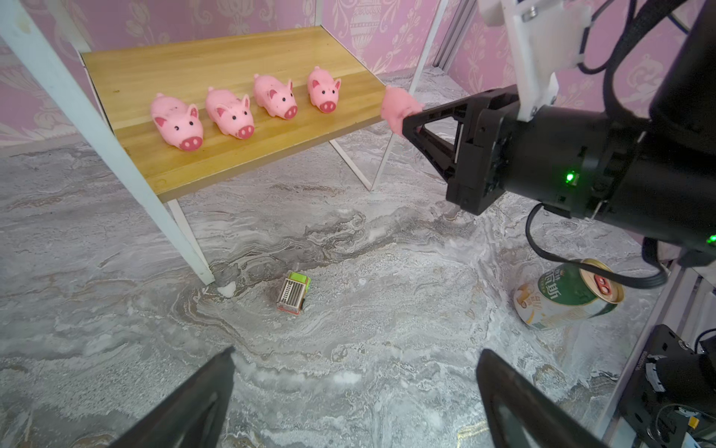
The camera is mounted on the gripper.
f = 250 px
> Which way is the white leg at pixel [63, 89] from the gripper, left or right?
left
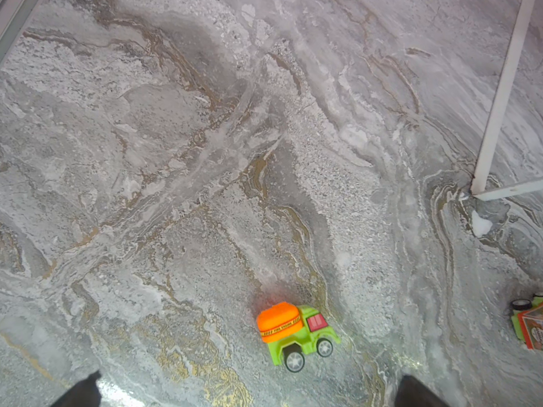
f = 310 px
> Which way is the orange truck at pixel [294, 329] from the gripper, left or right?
right
